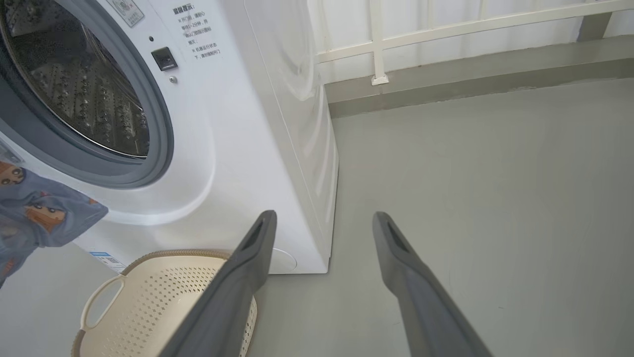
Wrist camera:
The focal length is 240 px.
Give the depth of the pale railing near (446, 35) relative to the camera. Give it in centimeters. Approx. 92.5cm
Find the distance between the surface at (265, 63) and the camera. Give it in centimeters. Approx. 28.4cm
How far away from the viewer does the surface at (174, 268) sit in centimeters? Approx. 51.2cm
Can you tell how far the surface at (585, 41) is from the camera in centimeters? Approx. 91.4cm
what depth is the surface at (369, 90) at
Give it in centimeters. Approx. 101.5cm
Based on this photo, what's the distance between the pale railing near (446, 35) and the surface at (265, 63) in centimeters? Approx. 94.4cm
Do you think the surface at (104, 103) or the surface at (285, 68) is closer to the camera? The surface at (285, 68)
